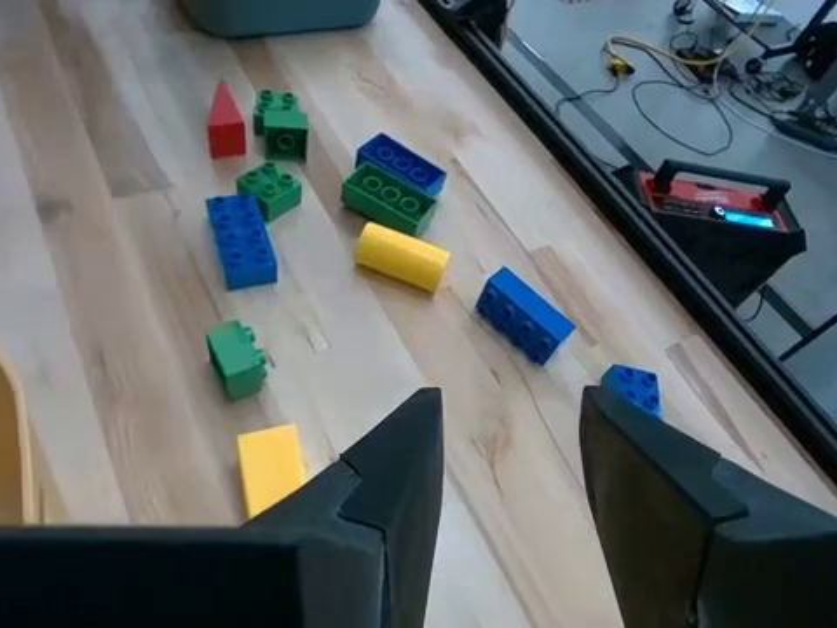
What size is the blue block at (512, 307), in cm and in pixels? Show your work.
Physical span ~ 6.2 cm
Edges: (486, 285), (557, 346)
Span in the image = sqrt((557 - 486)**2 + (346 - 285)**2) = 94 px
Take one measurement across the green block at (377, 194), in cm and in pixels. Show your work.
Physical span ~ 7.0 cm
Edges: (348, 178), (428, 224)
Span in the image = sqrt((428 - 348)**2 + (224 - 178)**2) = 92 px
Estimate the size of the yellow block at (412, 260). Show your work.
Physical span ~ 6.0 cm
Edges: (360, 240), (443, 272)
Span in the image = sqrt((443 - 360)**2 + (272 - 240)**2) = 89 px
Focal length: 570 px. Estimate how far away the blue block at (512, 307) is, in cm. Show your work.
Depth = focal length * physical span / span in the image = 570 * 6.2 / 94 = 37.6 cm
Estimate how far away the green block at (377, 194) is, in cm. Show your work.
Depth = focal length * physical span / span in the image = 570 * 7.0 / 92 = 43.4 cm
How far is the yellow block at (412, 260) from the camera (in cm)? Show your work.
Depth = focal length * physical span / span in the image = 570 * 6.0 / 89 = 38.4 cm
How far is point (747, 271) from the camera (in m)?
1.495
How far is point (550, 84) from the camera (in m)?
2.417
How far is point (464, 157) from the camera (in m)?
0.496
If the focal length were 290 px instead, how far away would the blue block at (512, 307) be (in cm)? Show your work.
Depth = focal length * physical span / span in the image = 290 * 6.2 / 94 = 19.1 cm
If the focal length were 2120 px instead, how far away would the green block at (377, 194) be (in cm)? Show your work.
Depth = focal length * physical span / span in the image = 2120 * 7.0 / 92 = 161.3 cm
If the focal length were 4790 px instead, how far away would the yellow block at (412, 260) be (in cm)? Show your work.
Depth = focal length * physical span / span in the image = 4790 * 6.0 / 89 = 322.9 cm
